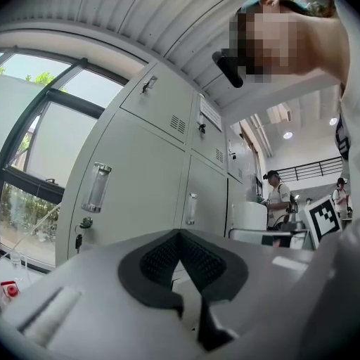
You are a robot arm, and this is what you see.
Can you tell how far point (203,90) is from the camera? 138.3 centimeters
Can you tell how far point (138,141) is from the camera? 27.6 centimeters
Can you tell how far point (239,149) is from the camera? 79.8 centimeters
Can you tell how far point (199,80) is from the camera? 123.2 centimeters
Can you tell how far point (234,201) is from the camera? 58.5 centimeters
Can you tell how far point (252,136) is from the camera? 467.5 centimeters
